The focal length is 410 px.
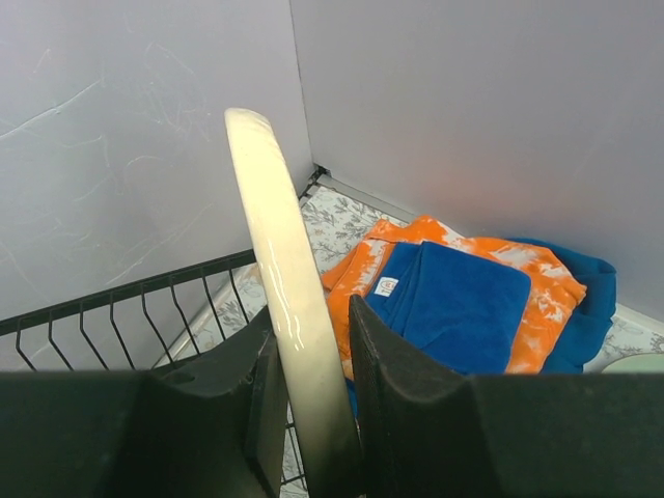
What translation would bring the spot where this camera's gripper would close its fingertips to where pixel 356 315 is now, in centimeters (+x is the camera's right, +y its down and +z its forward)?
(1.1, 0.0, -3.2)

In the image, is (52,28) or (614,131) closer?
(52,28)

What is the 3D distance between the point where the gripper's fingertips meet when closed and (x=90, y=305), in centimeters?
24.2

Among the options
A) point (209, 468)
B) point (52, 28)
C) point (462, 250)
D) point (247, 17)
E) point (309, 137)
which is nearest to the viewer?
point (209, 468)

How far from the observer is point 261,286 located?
592mm

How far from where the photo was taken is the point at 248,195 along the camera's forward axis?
11.1 cm

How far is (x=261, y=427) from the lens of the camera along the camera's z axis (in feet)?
0.252

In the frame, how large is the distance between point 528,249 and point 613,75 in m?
0.217

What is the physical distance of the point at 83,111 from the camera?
0.339 meters

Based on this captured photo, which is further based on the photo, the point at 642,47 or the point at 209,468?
the point at 642,47

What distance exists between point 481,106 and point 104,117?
0.390m

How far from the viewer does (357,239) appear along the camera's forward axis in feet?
2.045

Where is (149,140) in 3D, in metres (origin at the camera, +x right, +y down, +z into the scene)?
(-0.175, -0.113, 0.408)

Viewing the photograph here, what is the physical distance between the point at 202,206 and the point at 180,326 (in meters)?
0.185

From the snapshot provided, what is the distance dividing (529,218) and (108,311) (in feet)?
1.746

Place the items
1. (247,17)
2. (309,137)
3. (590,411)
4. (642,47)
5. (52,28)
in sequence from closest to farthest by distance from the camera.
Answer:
(590,411) → (52,28) → (642,47) → (247,17) → (309,137)

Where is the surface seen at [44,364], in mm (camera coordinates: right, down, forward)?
(-288, 115, 414)

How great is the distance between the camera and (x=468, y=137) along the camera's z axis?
497 millimetres

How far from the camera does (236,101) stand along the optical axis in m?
0.490

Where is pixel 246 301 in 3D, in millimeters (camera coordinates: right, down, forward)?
(-111, 69, 583)

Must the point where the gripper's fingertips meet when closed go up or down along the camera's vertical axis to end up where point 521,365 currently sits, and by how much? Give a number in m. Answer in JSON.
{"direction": "down", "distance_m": 0.105}

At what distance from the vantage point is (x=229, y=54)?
17.64 inches

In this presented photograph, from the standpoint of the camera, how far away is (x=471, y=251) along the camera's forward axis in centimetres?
53.4

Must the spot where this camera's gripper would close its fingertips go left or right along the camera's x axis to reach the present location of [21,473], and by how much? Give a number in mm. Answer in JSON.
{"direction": "left", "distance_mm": 21}

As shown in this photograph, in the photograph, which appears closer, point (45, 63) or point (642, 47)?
point (45, 63)

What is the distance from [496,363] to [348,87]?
39.1 centimetres

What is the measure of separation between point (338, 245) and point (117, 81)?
36.4cm
